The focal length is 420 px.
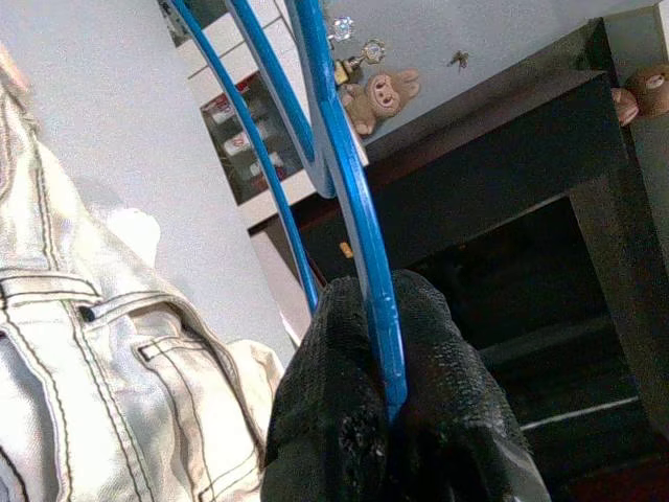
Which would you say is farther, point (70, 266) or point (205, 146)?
point (205, 146)

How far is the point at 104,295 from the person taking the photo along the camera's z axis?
206 millimetres

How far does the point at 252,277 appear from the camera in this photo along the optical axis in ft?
1.87

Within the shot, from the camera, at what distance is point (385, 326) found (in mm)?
61

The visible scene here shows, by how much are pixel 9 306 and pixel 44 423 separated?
0.05 metres

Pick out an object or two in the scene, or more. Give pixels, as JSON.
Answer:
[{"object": "blue wire", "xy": [355, 219]}]

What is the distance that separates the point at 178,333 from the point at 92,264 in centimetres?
5.7

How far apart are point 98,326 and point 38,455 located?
0.06m

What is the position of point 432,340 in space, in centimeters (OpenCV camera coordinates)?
(1.5, 1.5, 6.7)

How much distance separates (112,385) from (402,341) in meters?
0.14

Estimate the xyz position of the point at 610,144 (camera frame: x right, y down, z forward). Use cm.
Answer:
(66.7, -24.5, 101.2)

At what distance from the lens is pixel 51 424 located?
0.14m

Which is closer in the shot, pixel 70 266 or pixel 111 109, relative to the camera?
pixel 70 266

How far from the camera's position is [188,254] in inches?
17.44

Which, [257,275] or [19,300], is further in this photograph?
[257,275]

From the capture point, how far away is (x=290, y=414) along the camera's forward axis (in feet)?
0.20

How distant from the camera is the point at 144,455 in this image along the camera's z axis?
15.4 centimetres

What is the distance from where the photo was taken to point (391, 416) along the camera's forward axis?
0.203ft
